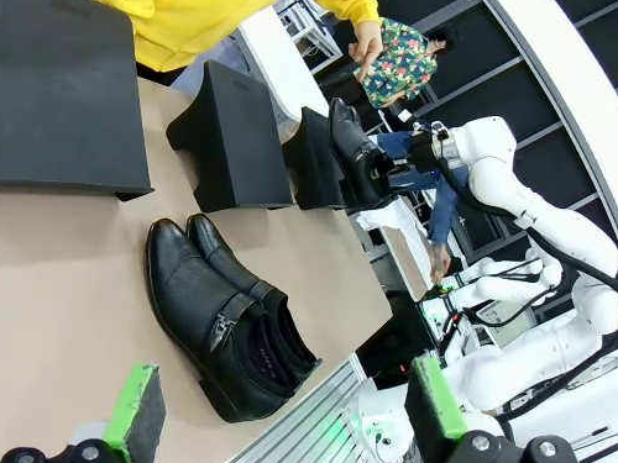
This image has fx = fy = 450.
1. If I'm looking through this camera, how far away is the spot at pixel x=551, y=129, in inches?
About 176.1 inches from the camera.
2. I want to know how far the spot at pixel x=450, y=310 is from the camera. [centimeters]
Maybe 228.6 centimeters.
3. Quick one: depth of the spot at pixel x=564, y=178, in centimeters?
445.2 centimeters.
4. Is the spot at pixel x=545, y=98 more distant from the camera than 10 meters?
No
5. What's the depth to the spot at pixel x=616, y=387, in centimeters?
About 366.6 centimeters from the camera.
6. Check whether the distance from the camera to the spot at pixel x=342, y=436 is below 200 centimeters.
Yes
